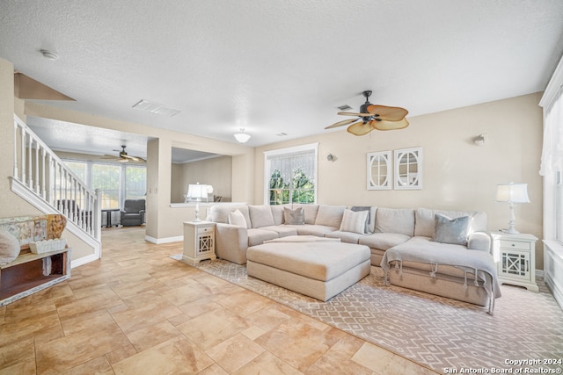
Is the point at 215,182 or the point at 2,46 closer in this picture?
the point at 2,46

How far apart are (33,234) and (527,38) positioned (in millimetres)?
5913

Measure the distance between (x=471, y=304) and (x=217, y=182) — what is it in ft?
26.2

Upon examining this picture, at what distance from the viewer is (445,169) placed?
4.23 m

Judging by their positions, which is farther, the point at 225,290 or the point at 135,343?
the point at 225,290

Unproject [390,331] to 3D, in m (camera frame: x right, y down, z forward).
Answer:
(0.93, 1.24, 2.07)

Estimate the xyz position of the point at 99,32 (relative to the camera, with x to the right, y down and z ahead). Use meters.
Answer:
(-1.71, -1.46, 2.27)

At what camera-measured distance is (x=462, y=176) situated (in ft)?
13.3

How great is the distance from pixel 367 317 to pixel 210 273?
2230mm

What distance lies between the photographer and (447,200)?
420 centimetres

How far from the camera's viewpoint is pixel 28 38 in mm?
2354

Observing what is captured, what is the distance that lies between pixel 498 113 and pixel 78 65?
5863mm

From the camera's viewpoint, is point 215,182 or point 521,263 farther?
point 215,182

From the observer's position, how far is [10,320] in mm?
2197

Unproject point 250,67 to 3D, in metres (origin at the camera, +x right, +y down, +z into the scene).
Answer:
(-0.37, -1.43, 2.85)

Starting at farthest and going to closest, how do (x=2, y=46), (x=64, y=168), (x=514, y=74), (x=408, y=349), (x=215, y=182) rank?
(x=215, y=182) > (x=64, y=168) > (x=514, y=74) > (x=2, y=46) > (x=408, y=349)

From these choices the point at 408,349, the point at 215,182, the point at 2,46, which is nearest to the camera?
the point at 408,349

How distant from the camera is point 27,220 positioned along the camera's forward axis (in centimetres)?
304

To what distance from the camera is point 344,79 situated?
313 centimetres

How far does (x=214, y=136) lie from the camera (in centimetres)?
634

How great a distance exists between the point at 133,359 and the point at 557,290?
4266 millimetres

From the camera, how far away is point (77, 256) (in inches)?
154

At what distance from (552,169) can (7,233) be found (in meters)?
6.13
